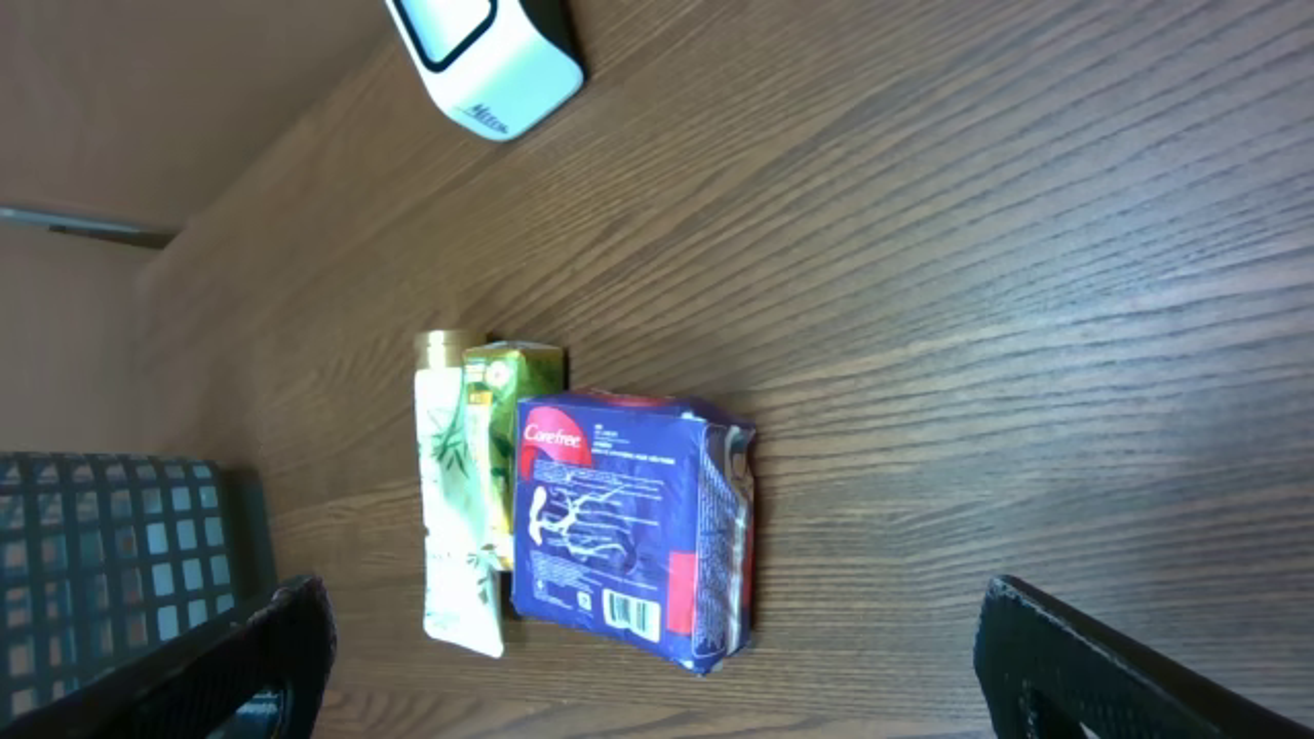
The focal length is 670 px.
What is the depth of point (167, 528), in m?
0.59
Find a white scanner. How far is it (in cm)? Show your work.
Position in the image: (489, 48)
Opposite edges: (419, 70), (582, 70)
Size in pixels = 582 - 419 = 163 px
Physical size ≈ 10.2 cm
Distance = focal length * physical size / size in pixels = 670 * 10.2 / 163 = 41.9 cm
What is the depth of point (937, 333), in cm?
29.4
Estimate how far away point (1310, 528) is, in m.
0.22
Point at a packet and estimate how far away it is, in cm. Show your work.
Position in the image: (631, 571)
Opposite edges: (628, 642), (640, 400)
Size in pixels = sqrt((640 - 628)^2 + (642 - 400)^2) = 242 px
Physical size ≈ 11.5 cm
Distance = focal length * physical size / size in pixels = 670 * 11.5 / 242 = 31.8 cm
